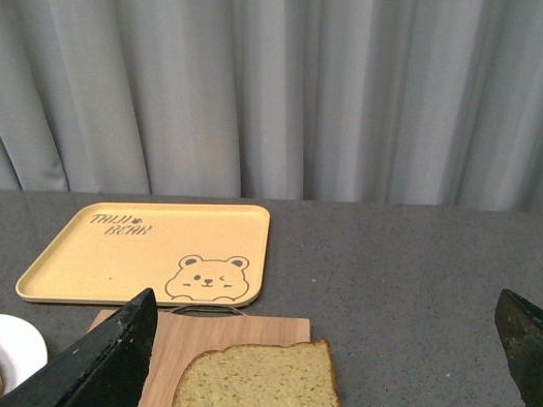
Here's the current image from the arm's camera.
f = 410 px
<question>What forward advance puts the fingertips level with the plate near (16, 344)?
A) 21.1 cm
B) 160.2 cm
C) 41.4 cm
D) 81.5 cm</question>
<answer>A)</answer>
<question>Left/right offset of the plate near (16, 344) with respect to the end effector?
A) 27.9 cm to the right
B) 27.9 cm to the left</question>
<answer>B)</answer>
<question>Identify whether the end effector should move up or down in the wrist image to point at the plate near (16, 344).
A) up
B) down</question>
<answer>B)</answer>
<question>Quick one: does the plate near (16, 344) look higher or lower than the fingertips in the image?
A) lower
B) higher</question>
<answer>A)</answer>
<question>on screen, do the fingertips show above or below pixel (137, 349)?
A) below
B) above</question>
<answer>B)</answer>
